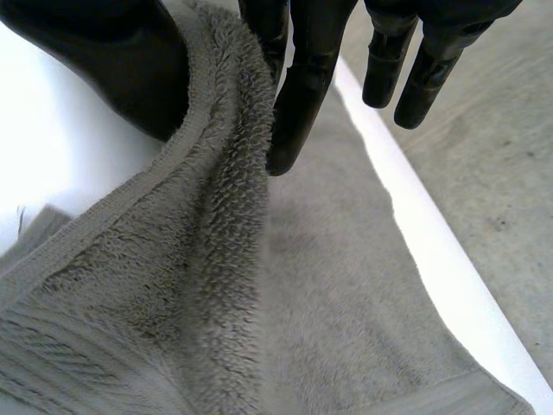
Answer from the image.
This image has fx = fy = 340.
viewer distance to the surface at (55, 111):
185 mm
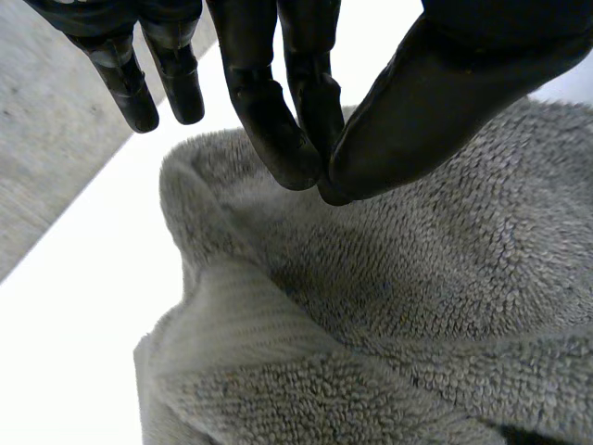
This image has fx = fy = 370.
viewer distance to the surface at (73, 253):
475 mm
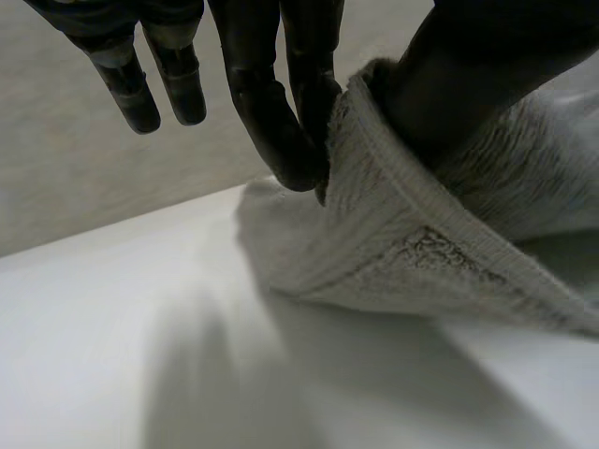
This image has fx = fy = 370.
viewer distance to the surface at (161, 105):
591 mm
